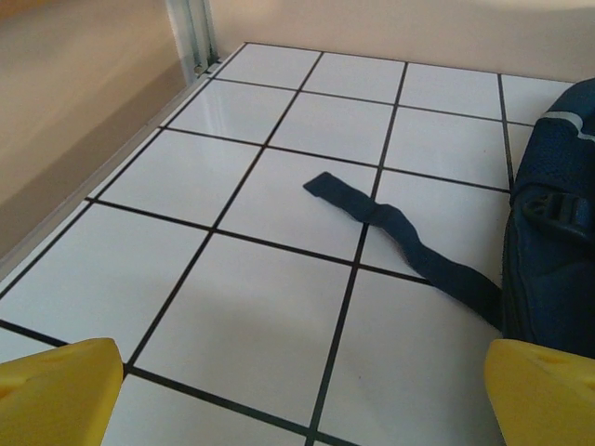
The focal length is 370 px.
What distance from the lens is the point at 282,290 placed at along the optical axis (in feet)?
0.72

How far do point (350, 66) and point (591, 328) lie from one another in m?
0.35

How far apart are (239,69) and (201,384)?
0.34 metres

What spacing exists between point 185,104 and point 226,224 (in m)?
0.17

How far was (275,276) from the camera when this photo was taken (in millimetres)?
226

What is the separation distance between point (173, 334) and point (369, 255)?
0.13m

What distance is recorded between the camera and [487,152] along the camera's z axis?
0.31 meters

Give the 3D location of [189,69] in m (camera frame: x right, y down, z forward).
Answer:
(-0.134, -0.196, 0.459)

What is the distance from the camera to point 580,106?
26.2 centimetres

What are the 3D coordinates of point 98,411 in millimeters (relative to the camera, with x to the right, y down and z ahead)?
(-46, 43, 84)

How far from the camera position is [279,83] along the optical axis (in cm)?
39.1

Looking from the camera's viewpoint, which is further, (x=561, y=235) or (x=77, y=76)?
(x=77, y=76)

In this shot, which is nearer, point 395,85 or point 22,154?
point 22,154

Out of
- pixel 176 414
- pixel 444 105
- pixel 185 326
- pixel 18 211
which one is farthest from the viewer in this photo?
pixel 444 105

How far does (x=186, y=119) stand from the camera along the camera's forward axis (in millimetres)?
347

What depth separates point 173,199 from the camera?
0.27m

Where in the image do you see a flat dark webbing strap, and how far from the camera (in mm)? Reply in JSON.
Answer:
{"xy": [400, 237], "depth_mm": 240}

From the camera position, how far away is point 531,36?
1.209 feet
